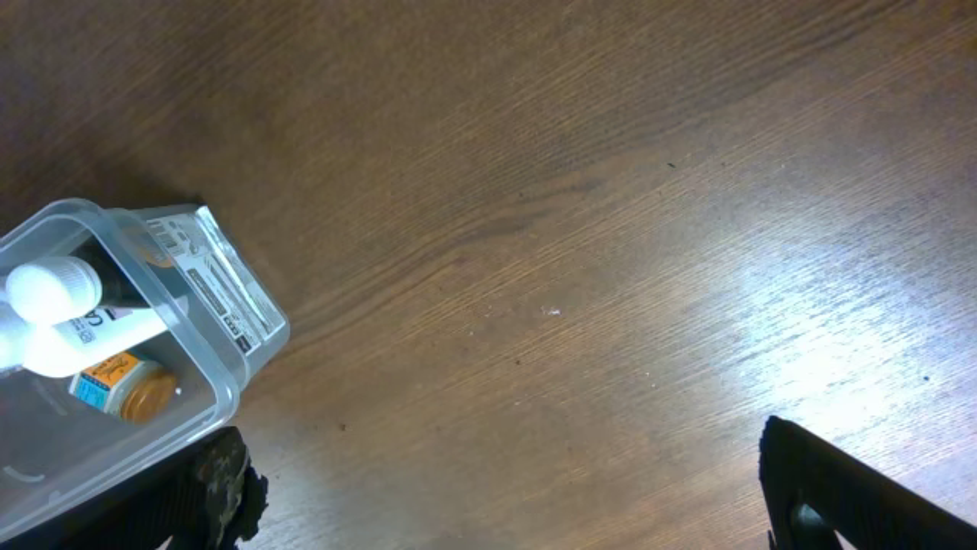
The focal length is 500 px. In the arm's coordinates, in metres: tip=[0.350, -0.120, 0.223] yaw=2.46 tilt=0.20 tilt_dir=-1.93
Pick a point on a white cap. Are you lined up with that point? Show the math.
White cap: at (55, 283)
Spot straight below the gripper: (508, 241)
Error right in the image ≈ -0.203 m
Error up in the image ≈ -0.004 m
Image right, in the arm's axes = (cos(yaw), sin(yaw)) = (cos(2.46), sin(2.46)) = (-0.777, 0.630)
Image up, in the arm's axes = (-sin(yaw), cos(yaw)) = (-0.630, -0.777)
Move = error right * image right + error up * image up = -0.203 * (-0.777, 0.630) + (-0.004) * (-0.630, -0.777) = (0.160, -0.125) m
New position = tip + move = (0.350, -0.120) + (0.160, -0.125) = (0.510, -0.245) m
Length of the move = sqrt(0.160^2 + (-0.125)^2) = 0.203 m
Lined up (within 0.02 m)? 0.203 >= 0.02, so no
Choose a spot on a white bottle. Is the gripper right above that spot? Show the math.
White bottle: at (55, 350)
Spot straight below the gripper: (508, 241)
Error right in the image ≈ -0.227 m
Error up in the image ≈ -0.044 m
Image right, in the arm's axes = (cos(yaw), sin(yaw)) = (cos(2.46), sin(2.46)) = (-0.777, 0.630)
Image up, in the arm's axes = (-sin(yaw), cos(yaw)) = (-0.630, -0.777)
Move = error right * image right + error up * image up = -0.227 * (-0.777, 0.630) + (-0.044) * (-0.630, -0.777) = (0.204, -0.109) m
New position = tip + move = (0.350, -0.120) + (0.204, -0.109) = (0.554, -0.229) m
Length of the move = sqrt(0.204^2 + (-0.109)^2) = 0.231 m
Lined up (within 0.02 m)? 0.231 >= 0.02, so no
